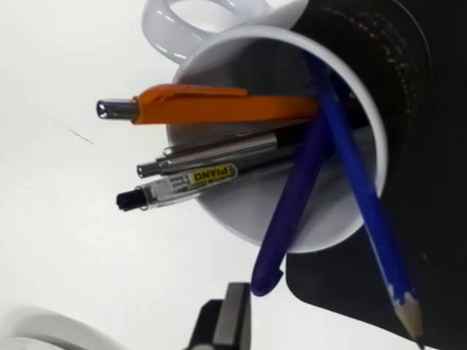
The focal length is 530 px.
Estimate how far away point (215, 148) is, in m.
0.21
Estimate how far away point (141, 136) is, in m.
0.36
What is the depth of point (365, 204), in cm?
18.1
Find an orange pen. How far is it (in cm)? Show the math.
Location: (229, 109)
Edges: (207, 86), (207, 124)
Span in the image = 124 − 86 = 38 px
True span ≈ 1.4 cm
Distance from the camera = focal length × true span / span in the image = 530 × 1.4 / 38 = 19.5 cm
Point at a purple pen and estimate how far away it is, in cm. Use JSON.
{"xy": [293, 198], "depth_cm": 21.5}
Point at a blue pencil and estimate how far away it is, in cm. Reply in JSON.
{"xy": [371, 198], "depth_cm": 18.1}
